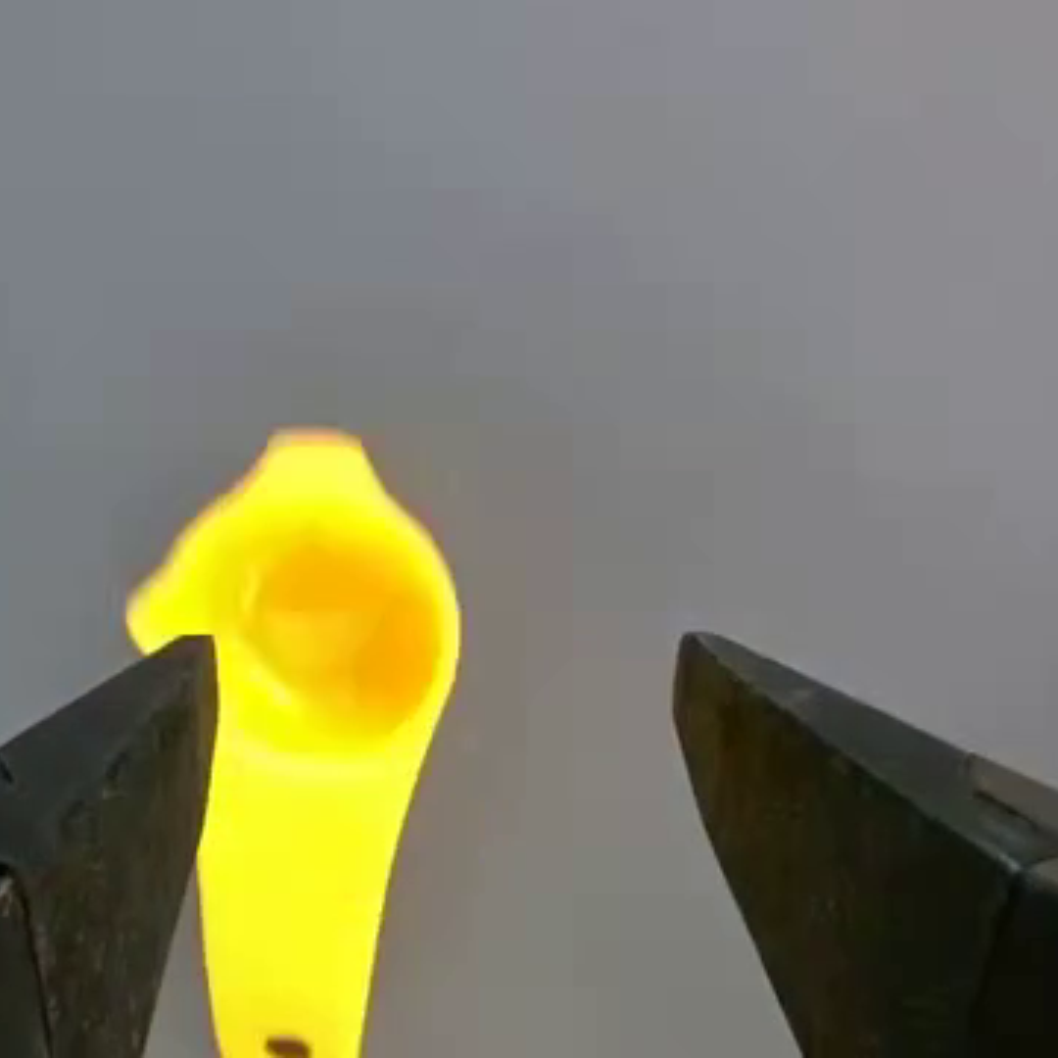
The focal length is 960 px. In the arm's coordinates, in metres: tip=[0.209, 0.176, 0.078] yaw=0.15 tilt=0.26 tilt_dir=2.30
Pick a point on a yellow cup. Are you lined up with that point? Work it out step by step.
Yellow cup: pixel (304, 662)
Going straight down, the gripper lands at: (503, 559)
Gap right in the picture ≈ -0.038 m
Gap up in the picture ≈ -0.018 m
Picture right, in the arm's axes = (cos(yaw), sin(yaw)) = (cos(0.15), sin(0.15)) = (0.989, 0.149)
Picture up, in the arm's axes = (-sin(yaw), cos(yaw)) = (-0.149, 0.989)
Move = gap right * picture right + gap up * picture up = -0.038 * (0.989, 0.149) + (-0.018) * (-0.149, 0.989) = (-0.035, -0.023) m
Target = tip + move = (0.209, 0.176) + (-0.035, -0.023) = (0.174, 0.153) m
Length of the move = sqrt((-0.035)^2 + (-0.023)^2) = 0.042 m
Lined up (within 0.02 m)? 0.042 >= 0.02, so no
